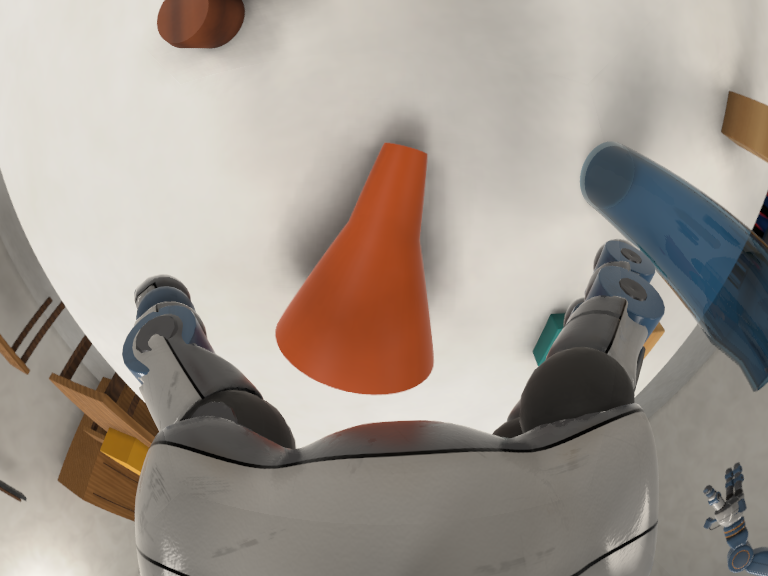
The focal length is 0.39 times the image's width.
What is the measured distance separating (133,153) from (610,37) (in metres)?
0.35

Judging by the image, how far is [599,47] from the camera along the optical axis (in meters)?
0.11

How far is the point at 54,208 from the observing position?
177mm

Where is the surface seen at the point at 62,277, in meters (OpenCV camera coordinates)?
(-0.435, -0.014, 0.240)

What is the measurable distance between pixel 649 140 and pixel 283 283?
0.32 meters

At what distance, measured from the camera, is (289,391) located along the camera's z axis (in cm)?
35.7

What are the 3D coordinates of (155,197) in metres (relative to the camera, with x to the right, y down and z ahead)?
(-0.184, -0.073, 0.186)

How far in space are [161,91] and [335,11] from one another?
0.13 meters

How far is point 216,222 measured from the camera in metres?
0.20

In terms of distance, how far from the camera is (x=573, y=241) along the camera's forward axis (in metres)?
0.21

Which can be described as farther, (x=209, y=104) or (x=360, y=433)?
(x=209, y=104)

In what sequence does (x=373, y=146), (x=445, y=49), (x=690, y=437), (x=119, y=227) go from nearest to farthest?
(x=445, y=49), (x=373, y=146), (x=119, y=227), (x=690, y=437)

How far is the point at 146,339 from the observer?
64 mm

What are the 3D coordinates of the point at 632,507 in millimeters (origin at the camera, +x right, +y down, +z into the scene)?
(36, 32, 25)

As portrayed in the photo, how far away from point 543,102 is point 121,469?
13.137ft

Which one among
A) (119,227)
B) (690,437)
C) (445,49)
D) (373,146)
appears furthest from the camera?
(690,437)

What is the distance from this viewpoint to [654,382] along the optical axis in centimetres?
225.8

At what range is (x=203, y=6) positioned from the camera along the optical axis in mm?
81

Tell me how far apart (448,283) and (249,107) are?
0.641 ft

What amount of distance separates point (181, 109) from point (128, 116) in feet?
0.18

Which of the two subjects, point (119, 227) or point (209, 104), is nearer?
point (209, 104)

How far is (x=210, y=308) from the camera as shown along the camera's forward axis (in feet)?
0.87

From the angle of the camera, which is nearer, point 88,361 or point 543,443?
point 543,443
